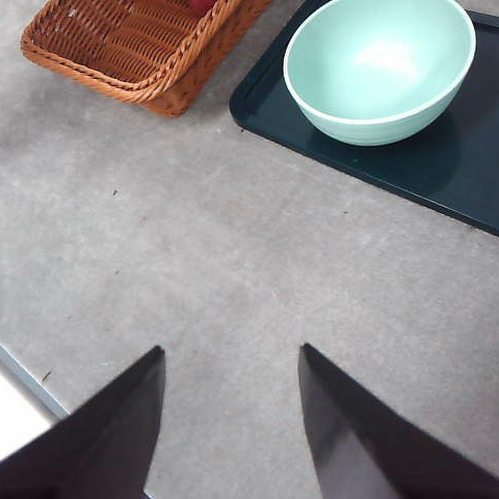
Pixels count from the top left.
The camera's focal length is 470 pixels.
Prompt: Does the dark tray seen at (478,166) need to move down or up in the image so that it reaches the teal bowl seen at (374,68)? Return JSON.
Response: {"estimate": "up"}

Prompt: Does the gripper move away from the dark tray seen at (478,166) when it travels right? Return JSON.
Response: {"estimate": false}

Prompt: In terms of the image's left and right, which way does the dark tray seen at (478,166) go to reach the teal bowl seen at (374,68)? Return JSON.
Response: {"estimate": "left"}

